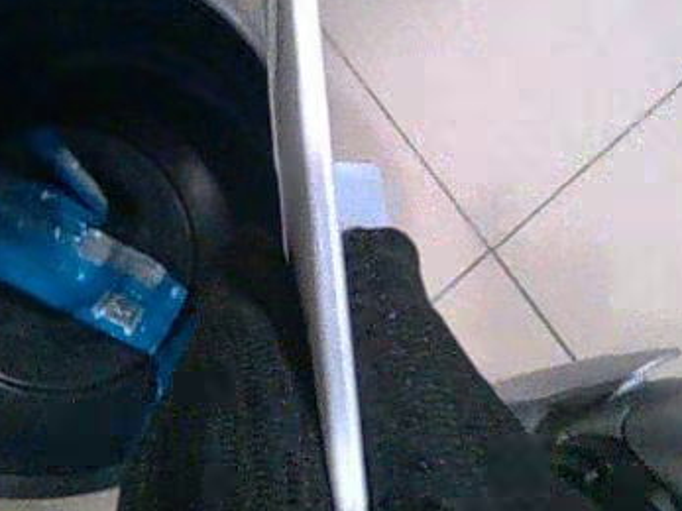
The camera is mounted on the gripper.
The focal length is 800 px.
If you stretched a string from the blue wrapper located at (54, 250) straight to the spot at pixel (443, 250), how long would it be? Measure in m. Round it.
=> ~0.32 m
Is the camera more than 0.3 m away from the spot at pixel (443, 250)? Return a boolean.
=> true
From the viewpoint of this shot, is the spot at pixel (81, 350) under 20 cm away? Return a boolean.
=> false
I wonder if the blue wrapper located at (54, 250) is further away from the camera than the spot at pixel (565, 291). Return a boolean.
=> false
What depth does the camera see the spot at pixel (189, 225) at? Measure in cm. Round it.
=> ~62 cm
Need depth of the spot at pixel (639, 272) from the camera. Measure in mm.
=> ~767 mm
